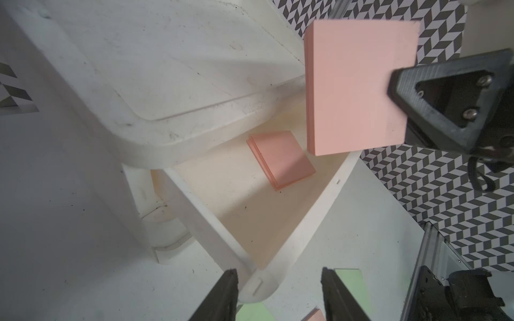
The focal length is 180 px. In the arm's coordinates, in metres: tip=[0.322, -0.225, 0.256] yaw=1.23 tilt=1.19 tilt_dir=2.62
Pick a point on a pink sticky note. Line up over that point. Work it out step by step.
Pink sticky note: pixel (356, 51)
Spot straight below the gripper: (261, 280)
Error right in the image ≈ 0.027 m
Error up in the image ≈ 0.112 m
Image right, in the arm's axes = (cos(yaw), sin(yaw)) = (cos(1.23), sin(1.23)) = (0.334, 0.942)
Image up, in the arm's axes = (-sin(yaw), cos(yaw)) = (-0.942, 0.334)
Move = error right × image right + error up × image up = 0.027 × (0.334, 0.942) + 0.112 × (-0.942, 0.334) = (-0.096, 0.063) m
Target = tip + move = (0.322, -0.225) + (-0.096, 0.063) = (0.226, -0.162) m
Length of the move = √((-0.096)² + 0.063²) = 0.115 m
Lined up already (within 0.02 m)? 0.115 ≥ 0.02, so no
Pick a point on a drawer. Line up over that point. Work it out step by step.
Drawer: pixel (231, 191)
Spot straight below the gripper: (261, 280)
Error right in the image ≈ -0.017 m
Error up in the image ≈ 0.092 m
Image right, in the arm's axes = (cos(yaw), sin(yaw)) = (cos(1.23), sin(1.23)) = (0.334, 0.942)
Image up, in the arm's axes = (-sin(yaw), cos(yaw)) = (-0.942, 0.334)
Move = error right × image right + error up × image up = -0.017 × (0.334, 0.942) + 0.092 × (-0.942, 0.334) = (-0.092, 0.015) m
Target = tip + move = (0.322, -0.225) + (-0.092, 0.015) = (0.230, -0.210) m
Length of the move = √((-0.092)² + 0.015²) = 0.093 m
Lined up already (within 0.02 m)? 0.093 ≥ 0.02, so no
